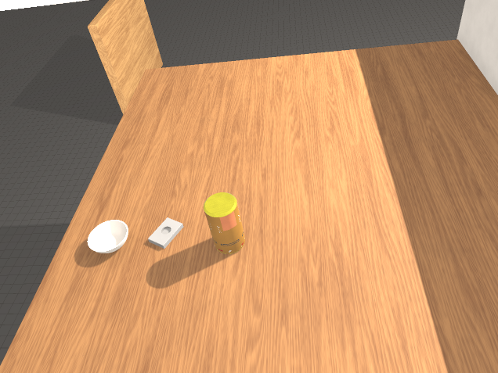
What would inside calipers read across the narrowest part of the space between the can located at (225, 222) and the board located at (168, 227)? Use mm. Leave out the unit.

89

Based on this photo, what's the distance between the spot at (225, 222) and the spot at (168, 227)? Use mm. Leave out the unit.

192

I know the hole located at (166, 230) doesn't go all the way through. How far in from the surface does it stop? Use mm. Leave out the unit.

6

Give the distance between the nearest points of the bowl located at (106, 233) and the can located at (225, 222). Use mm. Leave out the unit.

189

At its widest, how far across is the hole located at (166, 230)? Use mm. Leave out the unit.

22

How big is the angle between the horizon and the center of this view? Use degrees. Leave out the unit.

43

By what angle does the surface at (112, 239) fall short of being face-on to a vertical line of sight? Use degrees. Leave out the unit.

1

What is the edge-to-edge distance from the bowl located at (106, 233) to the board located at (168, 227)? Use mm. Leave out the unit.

44

